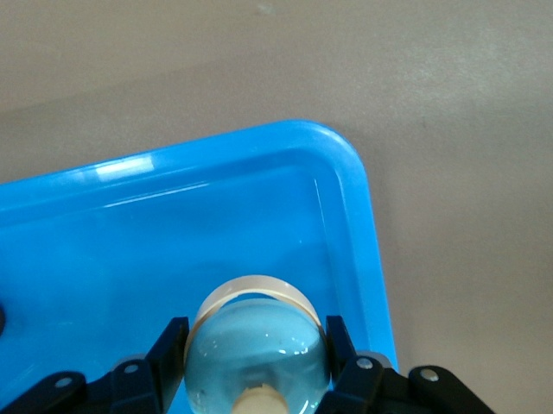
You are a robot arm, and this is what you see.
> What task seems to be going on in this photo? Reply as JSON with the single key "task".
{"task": "picking up or placing a light-blue rounded object at a blue tray"}
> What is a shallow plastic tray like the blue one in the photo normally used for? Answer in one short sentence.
It is used for holding or carrying things.
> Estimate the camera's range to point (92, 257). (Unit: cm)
20.9 centimeters
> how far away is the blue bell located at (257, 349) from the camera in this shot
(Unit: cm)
11.9 centimeters
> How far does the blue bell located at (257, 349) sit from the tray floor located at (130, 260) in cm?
12.5 centimeters
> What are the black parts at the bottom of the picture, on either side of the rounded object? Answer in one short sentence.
They are the fingers of a gripper.
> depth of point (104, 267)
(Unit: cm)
21.0 centimeters
